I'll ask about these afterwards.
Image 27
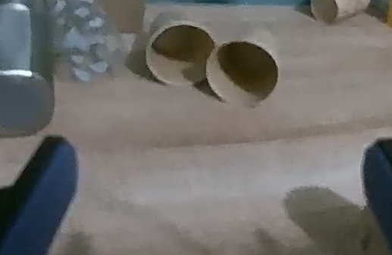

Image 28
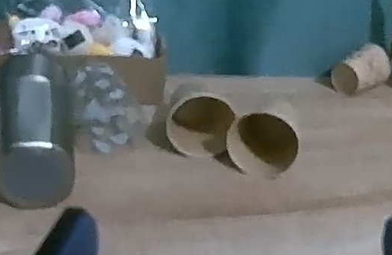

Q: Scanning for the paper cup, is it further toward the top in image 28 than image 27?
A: no
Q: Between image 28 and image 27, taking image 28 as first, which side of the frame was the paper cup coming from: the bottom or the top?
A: the bottom
